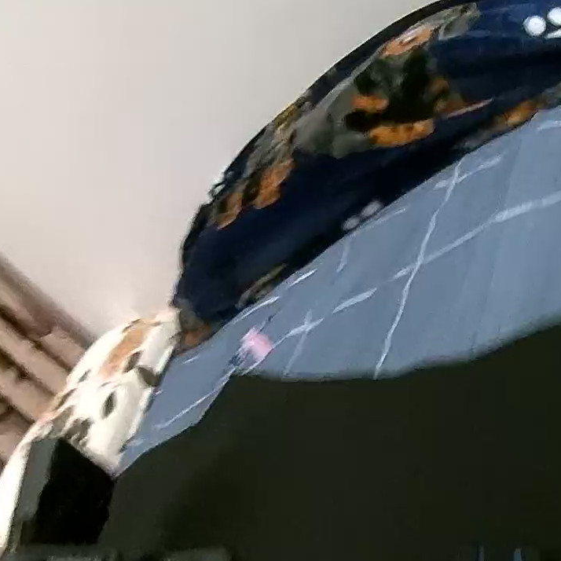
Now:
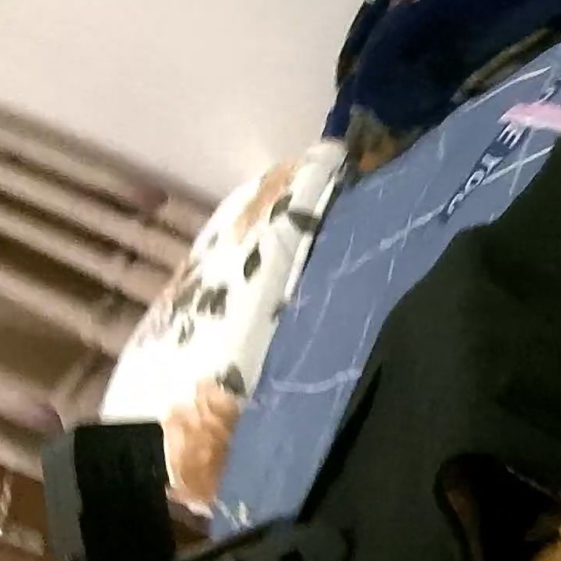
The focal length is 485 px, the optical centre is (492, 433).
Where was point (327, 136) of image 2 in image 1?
[173, 305]
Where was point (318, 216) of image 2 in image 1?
[158, 374]
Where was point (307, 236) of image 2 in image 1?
[149, 388]
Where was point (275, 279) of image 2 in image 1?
[123, 421]
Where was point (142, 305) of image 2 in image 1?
[27, 419]
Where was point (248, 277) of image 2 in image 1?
[105, 416]
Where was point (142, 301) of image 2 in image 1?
[27, 416]
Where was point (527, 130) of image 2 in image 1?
[250, 350]
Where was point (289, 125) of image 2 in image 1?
[149, 287]
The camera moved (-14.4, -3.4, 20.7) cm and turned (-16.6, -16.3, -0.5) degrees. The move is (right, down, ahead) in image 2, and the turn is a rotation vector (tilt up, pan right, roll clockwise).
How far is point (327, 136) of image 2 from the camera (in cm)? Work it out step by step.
In image 1: (173, 305)
Lens distortion: too large to triangulate
Depth ≈ 64.3 cm
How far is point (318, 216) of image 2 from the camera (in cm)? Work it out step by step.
In image 1: (158, 374)
Lens distortion: too large to triangulate
Depth ≈ 61.1 cm
